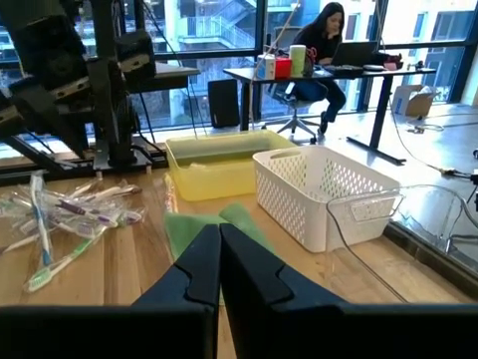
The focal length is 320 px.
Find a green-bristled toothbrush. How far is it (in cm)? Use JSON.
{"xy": [43, 275], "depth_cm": 40.4}
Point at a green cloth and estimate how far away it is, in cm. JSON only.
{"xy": [182, 224], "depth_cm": 48.0}
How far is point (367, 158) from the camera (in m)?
3.01
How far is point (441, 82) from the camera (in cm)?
431.2
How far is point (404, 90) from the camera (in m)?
3.74
